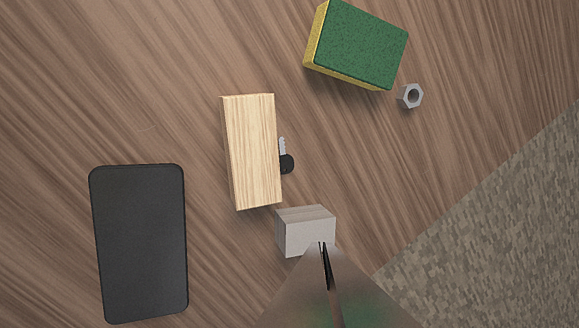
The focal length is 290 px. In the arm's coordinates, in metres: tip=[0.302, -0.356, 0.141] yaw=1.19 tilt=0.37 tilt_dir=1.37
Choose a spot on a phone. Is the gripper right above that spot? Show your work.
Phone: at (140, 240)
Where the gripper would land: (241, 156)
Gap right in the image ≈ -0.092 m
Gap up in the image ≈ -0.081 m
Image right, in the arm's axes = (cos(yaw), sin(yaw)) = (cos(1.19), sin(1.19)) = (0.372, 0.928)
Image up, in the arm's axes = (-sin(yaw), cos(yaw)) = (-0.928, 0.372)
Move = gap right * image right + gap up * image up = -0.092 * (0.372, 0.928) + (-0.081) * (-0.928, 0.372) = (0.041, -0.116) m
New position = tip + move = (0.302, -0.356) + (0.041, -0.116) = (0.343, -0.472) m
Length of the move = sqrt(0.041^2 + (-0.116)^2) = 0.123 m
Lined up (within 0.02 m)? 0.123 >= 0.02, so no
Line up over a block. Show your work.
Block: at (251, 149)
Where the gripper would land: (241, 156)
Gap right in the image ≈ 0.009 m
Gap up in the image ≈ 0.007 m
Image right, in the arm's axes = (cos(yaw), sin(yaw)) = (cos(1.19), sin(1.19)) = (0.372, 0.928)
Image up, in the arm's axes = (-sin(yaw), cos(yaw)) = (-0.928, 0.372)
Move = gap right * image right + gap up * image up = 0.009 * (0.372, 0.928) + 0.007 * (-0.928, 0.372) = (-0.003, 0.011) m
New position = tip + move = (0.302, -0.356) + (-0.003, 0.011) = (0.299, -0.345) m
Length of the move = sqrt((-0.003)^2 + 0.011^2) = 0.011 m
Lined up before the move (within 0.02 m)? 0.011 < 0.02, so yes
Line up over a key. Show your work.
Key: at (285, 158)
Where the gripper would land: (241, 156)
Gap right in the image ≈ 0.054 m
Gap up in the image ≈ -0.013 m
Image right, in the arm's axes = (cos(yaw), sin(yaw)) = (cos(1.19), sin(1.19)) = (0.372, 0.928)
Image up, in the arm's axes = (-sin(yaw), cos(yaw)) = (-0.928, 0.372)
Move = gap right * image right + gap up * image up = 0.054 * (0.372, 0.928) + (-0.013) * (-0.928, 0.372) = (0.032, 0.045) m
New position = tip + move = (0.302, -0.356) + (0.032, 0.045) = (0.334, -0.311) m
Length of the move = sqrt(0.032^2 + 0.045^2) = 0.055 m
Lined up before the move (within 0.02 m)? 0.055 >= 0.02, so no
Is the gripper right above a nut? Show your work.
Nut: at (414, 97)
Where the gripper would land: (241, 156)
Gap right in the image ≈ 0.214 m
Gap up in the image ≈ 0.051 m
Image right, in the arm's axes = (cos(yaw), sin(yaw)) = (cos(1.19), sin(1.19)) = (0.372, 0.928)
Image up, in the arm's axes = (-sin(yaw), cos(yaw)) = (-0.928, 0.372)
Move = gap right * image right + gap up * image up = 0.214 * (0.372, 0.928) + 0.051 * (-0.928, 0.372) = (0.032, 0.218) m
New position = tip + move = (0.302, -0.356) + (0.032, 0.218) = (0.334, -0.138) m
Length of the move = sqrt(0.032^2 + 0.218^2) = 0.220 m
Lined up (within 0.02 m)? 0.220 >= 0.02, so no
